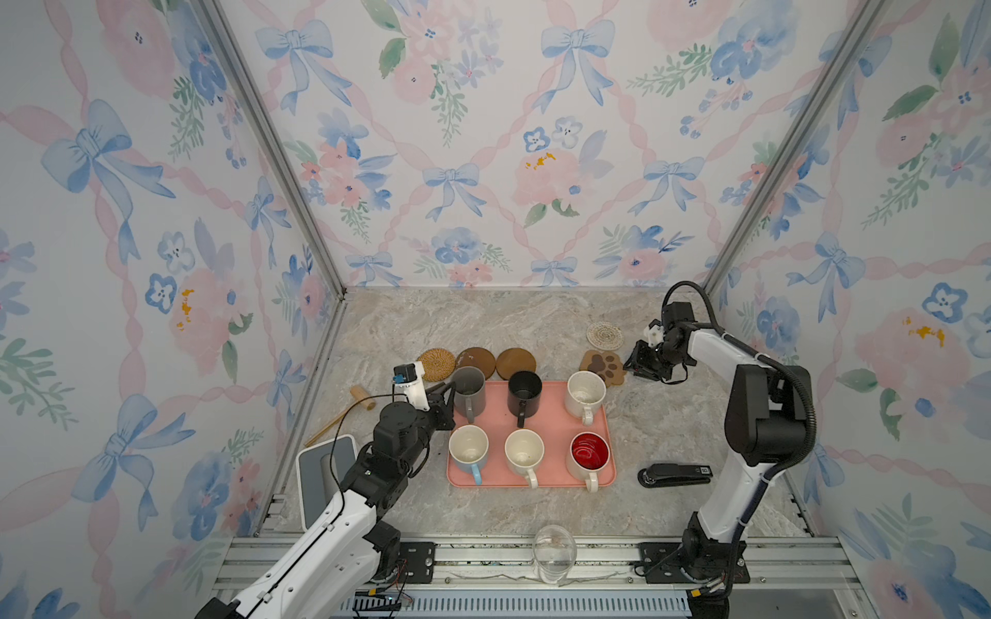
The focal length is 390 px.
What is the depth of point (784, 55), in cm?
77.5
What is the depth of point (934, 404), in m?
0.606
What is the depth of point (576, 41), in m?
0.766
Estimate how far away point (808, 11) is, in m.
0.724
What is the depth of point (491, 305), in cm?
119.7
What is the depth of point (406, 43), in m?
0.766
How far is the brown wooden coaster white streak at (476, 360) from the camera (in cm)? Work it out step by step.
Real size ≈ 11.3 cm
Edge pixels: (457, 353), (495, 367)
Size in the image = √((495 − 457)² + (367 − 353)²) = 40 px
Distance = focal length × real size ÷ size in the image = 390 × 11.3 ÷ 40 = 110.2 cm
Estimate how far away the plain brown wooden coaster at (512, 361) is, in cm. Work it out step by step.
Real size ≈ 10.3 cm
Edge pixels: (495, 367), (530, 355)
Size in the image = √((530 − 495)² + (367 − 355)²) = 37 px
Distance = focal length × real size ÷ size in the image = 390 × 10.3 ÷ 37 = 108.6 cm
